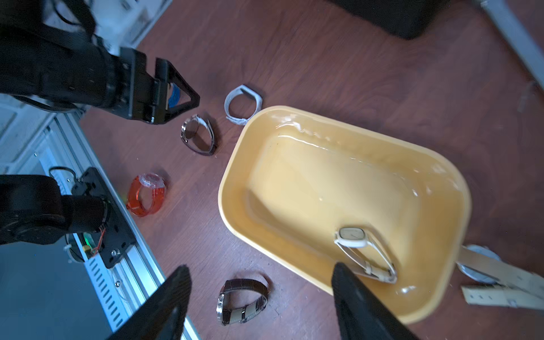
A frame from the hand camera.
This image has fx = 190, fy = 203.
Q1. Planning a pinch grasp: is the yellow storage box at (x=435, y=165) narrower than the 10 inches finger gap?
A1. yes

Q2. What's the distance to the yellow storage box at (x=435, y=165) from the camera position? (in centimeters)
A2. 19.5 centimeters

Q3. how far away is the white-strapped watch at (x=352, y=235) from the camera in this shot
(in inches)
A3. 9.6 inches

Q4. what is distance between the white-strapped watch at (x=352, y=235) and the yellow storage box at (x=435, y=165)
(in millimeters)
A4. 116 millimeters

